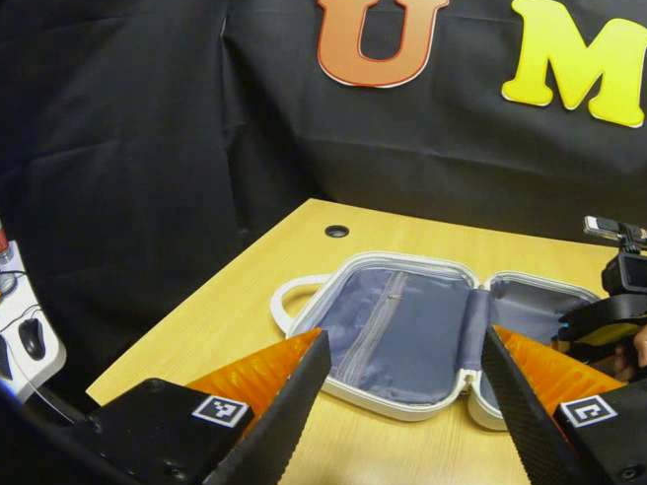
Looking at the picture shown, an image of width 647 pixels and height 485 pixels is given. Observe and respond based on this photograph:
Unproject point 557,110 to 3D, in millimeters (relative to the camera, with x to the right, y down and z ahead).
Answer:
(452, -294, 439)

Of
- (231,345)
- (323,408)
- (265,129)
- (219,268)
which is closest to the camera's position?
(323,408)

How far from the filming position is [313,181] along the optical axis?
2.615 ft

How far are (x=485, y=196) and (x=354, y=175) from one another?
31.1cm

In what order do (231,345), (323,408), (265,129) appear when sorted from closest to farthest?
(323,408) < (231,345) < (265,129)

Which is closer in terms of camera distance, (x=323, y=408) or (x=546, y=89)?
(x=323, y=408)

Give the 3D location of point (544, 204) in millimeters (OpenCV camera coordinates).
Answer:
(482, -85, 559)

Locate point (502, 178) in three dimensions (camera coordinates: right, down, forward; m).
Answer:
(0.375, -0.150, 0.571)

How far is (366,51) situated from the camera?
56.3 cm

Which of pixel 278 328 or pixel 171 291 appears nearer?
pixel 278 328

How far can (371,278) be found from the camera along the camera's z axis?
1.448 feet

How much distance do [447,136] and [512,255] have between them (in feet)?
1.050

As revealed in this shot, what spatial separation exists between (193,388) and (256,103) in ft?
2.560

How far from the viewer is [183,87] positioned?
2.102 feet

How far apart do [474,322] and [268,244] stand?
42.2 cm

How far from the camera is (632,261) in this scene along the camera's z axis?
19.1 cm

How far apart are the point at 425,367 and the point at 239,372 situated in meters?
0.251

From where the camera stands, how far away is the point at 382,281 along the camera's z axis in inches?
17.18

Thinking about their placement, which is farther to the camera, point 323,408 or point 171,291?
point 171,291

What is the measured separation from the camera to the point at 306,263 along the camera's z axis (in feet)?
1.873

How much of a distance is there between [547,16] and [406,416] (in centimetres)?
79.4

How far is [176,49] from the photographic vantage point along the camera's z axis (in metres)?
0.566

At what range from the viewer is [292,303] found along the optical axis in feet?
1.528
